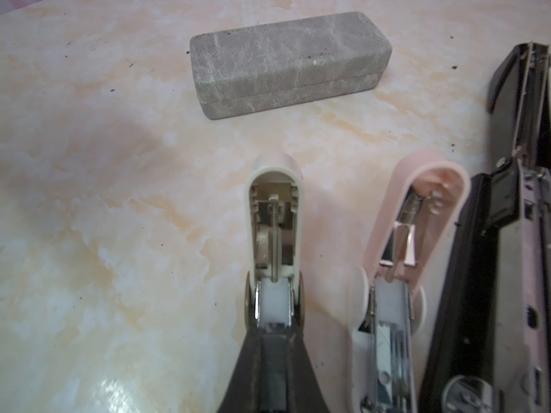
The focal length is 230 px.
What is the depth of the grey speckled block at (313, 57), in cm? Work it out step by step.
Real size ~ 15.6 cm
Opposite edges: (194, 79), (390, 44)
Size in pixels = sqrt((390 - 194)**2 + (79 - 44)**2) = 199 px
Depth = focal length * real size / size in pixels = 230 * 15.6 / 199 = 18.0 cm
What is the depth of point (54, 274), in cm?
13.7
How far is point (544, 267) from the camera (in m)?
0.106
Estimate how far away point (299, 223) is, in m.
0.089
